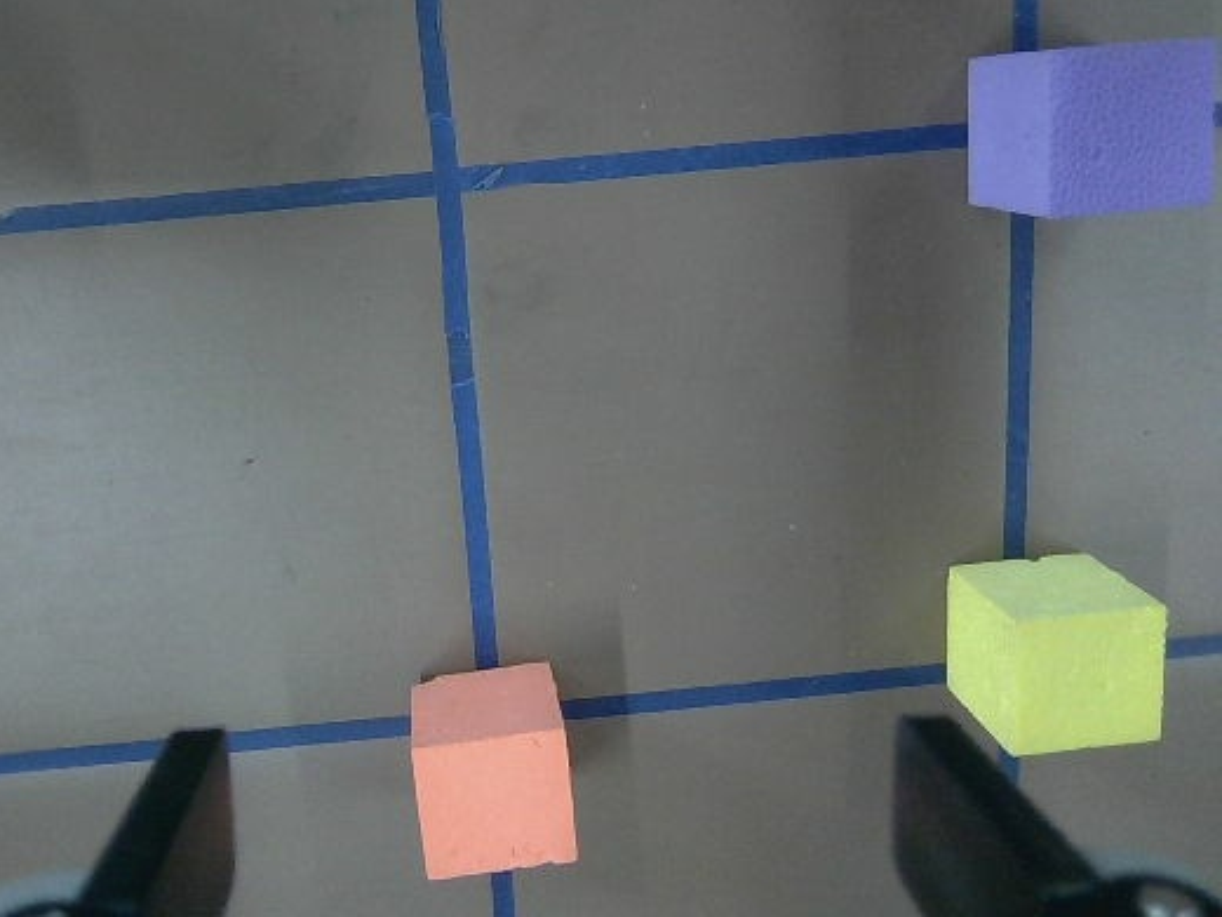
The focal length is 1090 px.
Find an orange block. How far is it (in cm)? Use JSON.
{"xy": [487, 727], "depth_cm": 43.6}
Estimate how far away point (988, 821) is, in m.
0.118
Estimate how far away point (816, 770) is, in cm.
50.1
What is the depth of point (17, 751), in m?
0.486
